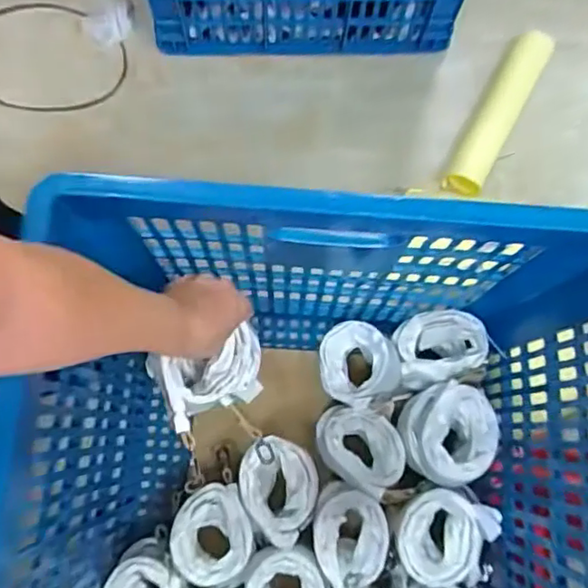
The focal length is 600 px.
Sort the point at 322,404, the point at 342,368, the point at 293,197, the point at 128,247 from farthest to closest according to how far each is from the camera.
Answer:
1. the point at 322,404
2. the point at 342,368
3. the point at 128,247
4. the point at 293,197

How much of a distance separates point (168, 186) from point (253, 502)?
15.37 inches

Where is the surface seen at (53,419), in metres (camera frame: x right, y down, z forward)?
(-0.193, 0.100, 0.480)

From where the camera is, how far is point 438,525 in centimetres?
72.1

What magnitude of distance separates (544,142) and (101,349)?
0.848 metres

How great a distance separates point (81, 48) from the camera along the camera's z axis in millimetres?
920

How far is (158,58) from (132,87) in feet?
0.195

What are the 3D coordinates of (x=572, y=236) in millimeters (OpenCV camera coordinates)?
(214, -44, 459)

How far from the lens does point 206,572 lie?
0.661m

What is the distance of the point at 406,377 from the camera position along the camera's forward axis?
747 millimetres

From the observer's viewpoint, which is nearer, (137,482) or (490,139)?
(137,482)

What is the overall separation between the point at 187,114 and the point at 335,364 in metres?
0.476

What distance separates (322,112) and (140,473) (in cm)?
59.8

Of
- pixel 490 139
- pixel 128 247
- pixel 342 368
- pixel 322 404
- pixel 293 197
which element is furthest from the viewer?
pixel 490 139

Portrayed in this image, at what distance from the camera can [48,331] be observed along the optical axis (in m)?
0.334

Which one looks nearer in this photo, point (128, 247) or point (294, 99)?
point (128, 247)

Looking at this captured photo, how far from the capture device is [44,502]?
47.9 centimetres

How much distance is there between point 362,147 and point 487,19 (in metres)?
0.351

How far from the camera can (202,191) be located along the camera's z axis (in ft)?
1.465

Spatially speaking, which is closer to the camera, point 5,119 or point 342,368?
point 342,368

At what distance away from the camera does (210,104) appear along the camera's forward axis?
0.936 meters

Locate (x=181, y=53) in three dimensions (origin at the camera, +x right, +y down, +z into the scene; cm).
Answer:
(-17.3, -37.2, 92.2)

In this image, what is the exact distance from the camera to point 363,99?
3.077ft
